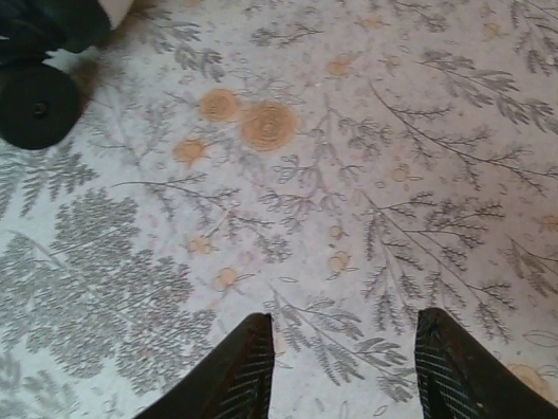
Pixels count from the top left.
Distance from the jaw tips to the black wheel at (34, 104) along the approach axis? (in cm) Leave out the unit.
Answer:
18.4
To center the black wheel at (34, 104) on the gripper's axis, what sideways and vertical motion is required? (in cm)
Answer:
left by 19.5 / up by 0.5
